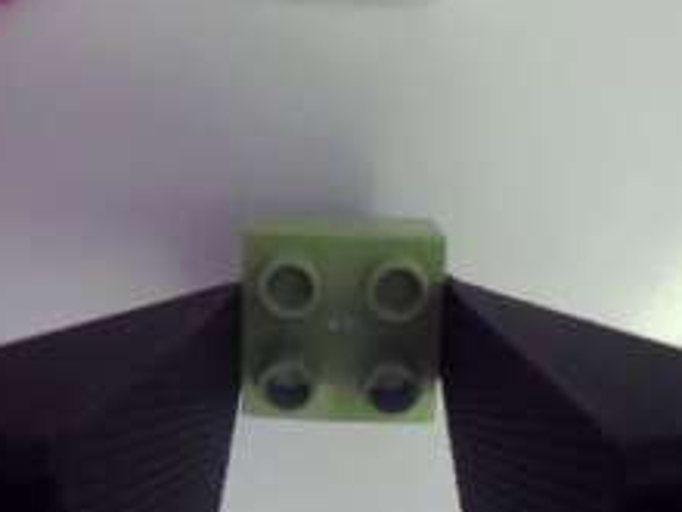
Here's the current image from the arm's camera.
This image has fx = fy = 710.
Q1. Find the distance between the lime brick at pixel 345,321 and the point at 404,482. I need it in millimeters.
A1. The straight-line distance between the lime brick at pixel 345,321 and the point at 404,482 is 66 millimeters.

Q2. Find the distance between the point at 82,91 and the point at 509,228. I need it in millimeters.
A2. The straight-line distance between the point at 82,91 and the point at 509,228 is 94 millimeters.

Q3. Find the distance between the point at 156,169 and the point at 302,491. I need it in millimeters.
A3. The straight-line distance between the point at 156,169 and the point at 302,491 is 78 millimeters.

